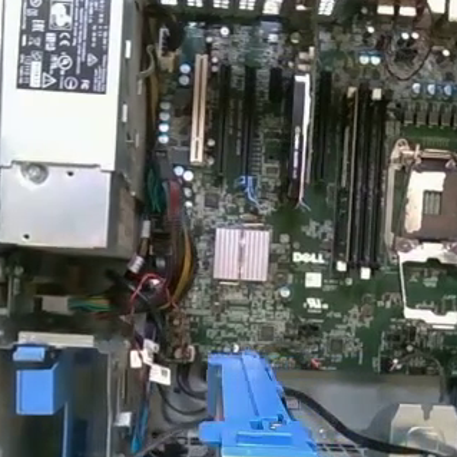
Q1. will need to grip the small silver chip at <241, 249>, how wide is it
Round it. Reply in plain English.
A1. I'd put it at 0.04 m.

